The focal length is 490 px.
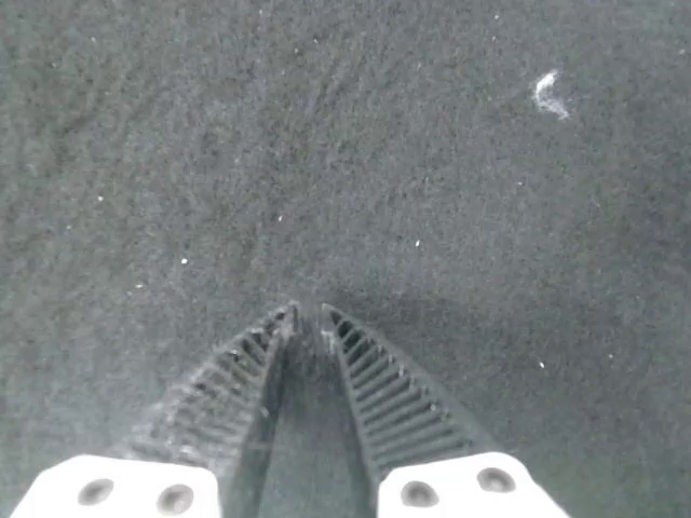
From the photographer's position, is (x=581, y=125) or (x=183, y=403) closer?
(x=183, y=403)

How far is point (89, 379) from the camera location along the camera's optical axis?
135 mm

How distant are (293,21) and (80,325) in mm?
105

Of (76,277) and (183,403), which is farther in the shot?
(76,277)

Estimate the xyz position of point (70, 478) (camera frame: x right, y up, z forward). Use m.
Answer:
(-0.041, -0.034, 0.074)

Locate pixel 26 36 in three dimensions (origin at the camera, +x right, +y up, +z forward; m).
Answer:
(-0.090, 0.062, 0.141)

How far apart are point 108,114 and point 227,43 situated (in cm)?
3.9

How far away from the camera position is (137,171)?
0.456ft

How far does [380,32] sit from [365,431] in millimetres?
109

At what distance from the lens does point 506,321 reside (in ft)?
0.454

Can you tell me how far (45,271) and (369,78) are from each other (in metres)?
0.106

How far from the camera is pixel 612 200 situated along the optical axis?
0.461ft

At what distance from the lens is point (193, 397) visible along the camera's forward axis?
96 mm

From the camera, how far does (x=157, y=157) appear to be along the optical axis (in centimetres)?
13.9

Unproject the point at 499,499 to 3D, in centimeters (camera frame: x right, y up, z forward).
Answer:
(2.4, -3.7, 7.3)

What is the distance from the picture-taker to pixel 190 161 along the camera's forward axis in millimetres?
139

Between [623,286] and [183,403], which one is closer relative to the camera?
[183,403]

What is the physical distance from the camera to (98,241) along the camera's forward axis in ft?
0.452

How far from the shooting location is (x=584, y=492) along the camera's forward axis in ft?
0.444

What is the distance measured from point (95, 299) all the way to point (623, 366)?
14.8cm

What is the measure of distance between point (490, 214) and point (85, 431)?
5.01 inches
